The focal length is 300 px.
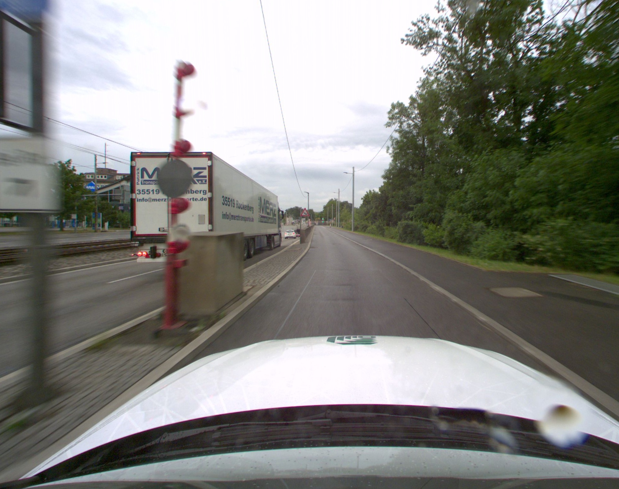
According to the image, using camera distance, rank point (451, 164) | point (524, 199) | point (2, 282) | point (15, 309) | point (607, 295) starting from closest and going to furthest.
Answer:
point (607, 295)
point (15, 309)
point (2, 282)
point (524, 199)
point (451, 164)

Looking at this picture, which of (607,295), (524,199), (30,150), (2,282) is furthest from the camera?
(524,199)

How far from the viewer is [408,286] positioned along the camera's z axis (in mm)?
7169

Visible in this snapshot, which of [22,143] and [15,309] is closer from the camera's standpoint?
[22,143]

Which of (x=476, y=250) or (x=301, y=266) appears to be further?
(x=476, y=250)

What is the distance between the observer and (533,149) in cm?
1877

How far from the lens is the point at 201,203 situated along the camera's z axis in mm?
9721

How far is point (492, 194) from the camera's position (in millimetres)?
14264

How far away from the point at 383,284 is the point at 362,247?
1231 cm

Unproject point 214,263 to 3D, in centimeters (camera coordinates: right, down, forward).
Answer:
(-156, 29, 530)

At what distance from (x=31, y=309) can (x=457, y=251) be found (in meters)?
15.0

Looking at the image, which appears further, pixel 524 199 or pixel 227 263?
pixel 524 199

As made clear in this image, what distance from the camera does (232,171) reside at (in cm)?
1252

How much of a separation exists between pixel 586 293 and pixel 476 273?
9.26 feet

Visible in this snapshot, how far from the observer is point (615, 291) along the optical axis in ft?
17.1

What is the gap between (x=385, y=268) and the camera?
1029cm

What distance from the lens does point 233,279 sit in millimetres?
6015

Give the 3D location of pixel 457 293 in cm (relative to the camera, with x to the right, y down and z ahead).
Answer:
(309, 102, 600)

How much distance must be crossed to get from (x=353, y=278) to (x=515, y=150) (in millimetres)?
15230

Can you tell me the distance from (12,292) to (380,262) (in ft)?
36.5

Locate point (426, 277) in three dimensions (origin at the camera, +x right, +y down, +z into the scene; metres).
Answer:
(3.24, 0.89, 7.98)

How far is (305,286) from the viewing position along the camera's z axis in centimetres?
769

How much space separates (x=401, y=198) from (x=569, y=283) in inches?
881
